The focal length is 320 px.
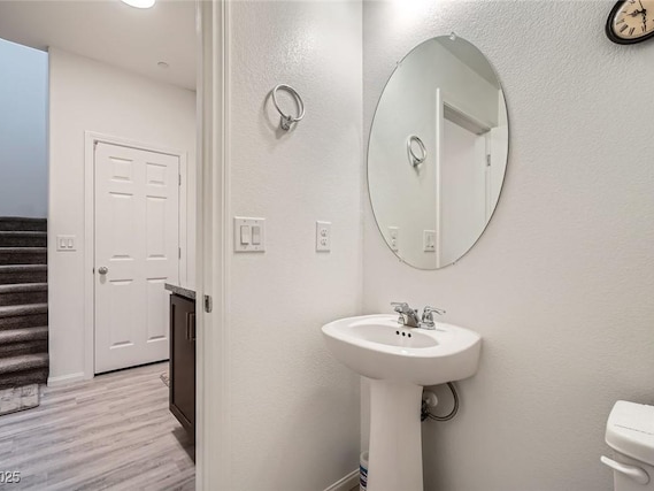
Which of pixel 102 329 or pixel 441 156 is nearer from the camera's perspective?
pixel 441 156

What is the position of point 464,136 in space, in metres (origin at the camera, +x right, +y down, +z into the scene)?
(0.55, -0.43, 1.30)

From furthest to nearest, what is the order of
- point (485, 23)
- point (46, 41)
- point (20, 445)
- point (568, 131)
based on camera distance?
point (46, 41), point (20, 445), point (485, 23), point (568, 131)

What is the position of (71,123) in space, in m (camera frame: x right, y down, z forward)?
(-2.06, -0.98, 2.59)

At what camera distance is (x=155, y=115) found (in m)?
3.06

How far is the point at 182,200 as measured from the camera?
3.22m

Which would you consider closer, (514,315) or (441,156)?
(514,315)

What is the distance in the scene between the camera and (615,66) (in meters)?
0.94

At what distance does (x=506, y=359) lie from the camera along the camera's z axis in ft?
3.75

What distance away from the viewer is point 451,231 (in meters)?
1.31

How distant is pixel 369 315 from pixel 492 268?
1.80 feet

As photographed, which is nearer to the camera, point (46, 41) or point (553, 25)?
point (553, 25)

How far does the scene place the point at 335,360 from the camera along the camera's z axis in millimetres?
1449

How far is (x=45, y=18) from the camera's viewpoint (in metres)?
2.20

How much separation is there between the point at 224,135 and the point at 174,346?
1.36m

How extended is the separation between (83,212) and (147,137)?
2.90 ft

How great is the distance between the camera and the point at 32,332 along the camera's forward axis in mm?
2726

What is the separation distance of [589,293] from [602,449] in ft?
1.47

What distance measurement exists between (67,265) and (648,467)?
3.36m

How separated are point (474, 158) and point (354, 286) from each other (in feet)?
2.46

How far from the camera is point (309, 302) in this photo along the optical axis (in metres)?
1.36

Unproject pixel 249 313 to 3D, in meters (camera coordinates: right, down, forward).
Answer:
(-0.28, 0.24, 1.15)

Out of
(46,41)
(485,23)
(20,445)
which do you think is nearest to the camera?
(485,23)
